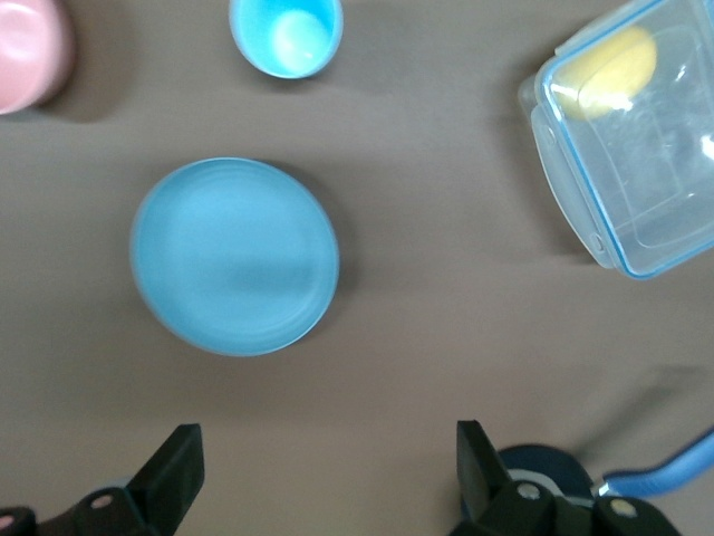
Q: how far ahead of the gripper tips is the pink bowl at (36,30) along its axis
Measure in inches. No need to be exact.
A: Approx. 9 inches.
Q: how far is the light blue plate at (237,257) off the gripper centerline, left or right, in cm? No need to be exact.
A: Something like 11 centimetres to the left.
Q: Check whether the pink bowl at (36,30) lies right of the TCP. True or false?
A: False
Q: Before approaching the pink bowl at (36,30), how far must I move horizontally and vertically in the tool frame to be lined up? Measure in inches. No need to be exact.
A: The gripper should go 10 inches to the left and 9 inches up.
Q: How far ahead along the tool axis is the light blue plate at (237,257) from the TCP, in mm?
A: 284 millimetres ahead.
